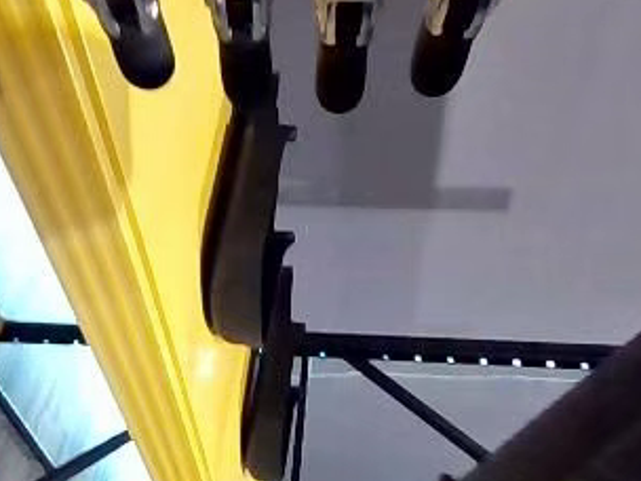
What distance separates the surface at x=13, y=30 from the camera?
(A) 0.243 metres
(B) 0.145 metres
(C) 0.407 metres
A
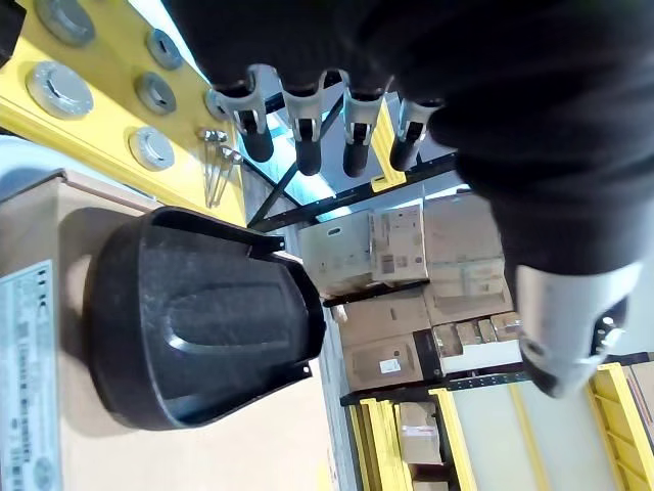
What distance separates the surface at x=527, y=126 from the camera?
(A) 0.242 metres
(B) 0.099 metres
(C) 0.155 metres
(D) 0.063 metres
D
